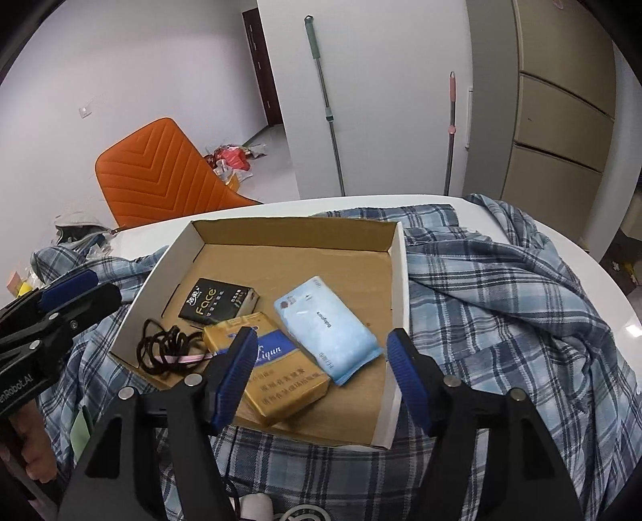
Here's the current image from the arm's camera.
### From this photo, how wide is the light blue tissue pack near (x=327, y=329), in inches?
About 1.6 inches across.

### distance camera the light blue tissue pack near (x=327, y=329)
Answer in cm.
That's 16.5 centimetres.

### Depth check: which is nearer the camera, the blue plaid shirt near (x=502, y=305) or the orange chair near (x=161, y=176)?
That's the blue plaid shirt.

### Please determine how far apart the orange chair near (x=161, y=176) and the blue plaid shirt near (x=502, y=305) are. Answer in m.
They're about 0.936 metres apart.

